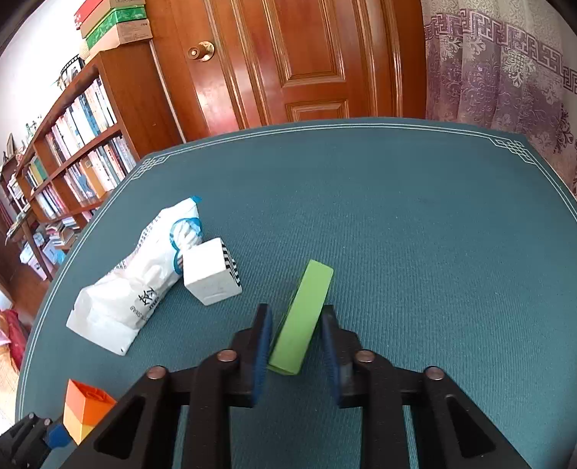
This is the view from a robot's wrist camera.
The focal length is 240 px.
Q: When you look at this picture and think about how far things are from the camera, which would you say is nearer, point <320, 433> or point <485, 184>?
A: Point <320, 433>.
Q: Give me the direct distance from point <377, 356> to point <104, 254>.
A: 0.315 meters.
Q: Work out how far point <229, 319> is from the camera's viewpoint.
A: 0.146 meters.
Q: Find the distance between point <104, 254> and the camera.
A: 0.235 meters.
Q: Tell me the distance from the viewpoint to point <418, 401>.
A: 0.056 meters.
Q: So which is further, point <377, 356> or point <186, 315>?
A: Point <186, 315>.
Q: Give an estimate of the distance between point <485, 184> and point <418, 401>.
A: 0.234 meters.
